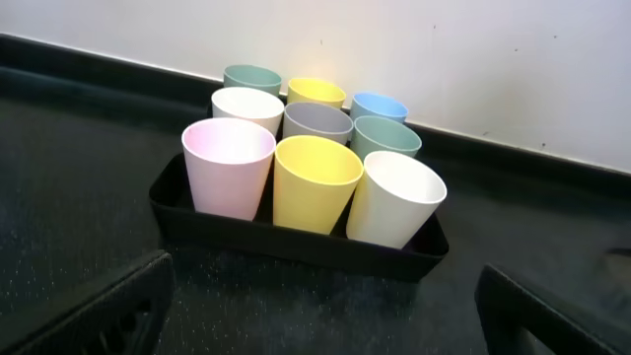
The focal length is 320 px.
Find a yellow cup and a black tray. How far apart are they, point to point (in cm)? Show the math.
Yellow cup: at (318, 168), depth ≈ 33.8 cm
Black tray: at (191, 227), depth ≈ 27.6 cm
Gap across the image ≈ 12.4 cm
Depth gap = 33.8 - 27.6 = 6.2 cm
Distance = √(gap across the image² + depth gap²) = √(12.4² + 6.2²) = 13.9 cm
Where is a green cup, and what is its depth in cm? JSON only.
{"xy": [390, 133], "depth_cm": 41.5}
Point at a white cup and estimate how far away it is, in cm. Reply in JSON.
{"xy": [388, 226], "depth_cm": 29.1}
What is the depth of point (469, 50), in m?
0.498
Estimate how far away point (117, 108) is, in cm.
46.3
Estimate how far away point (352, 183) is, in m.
0.272
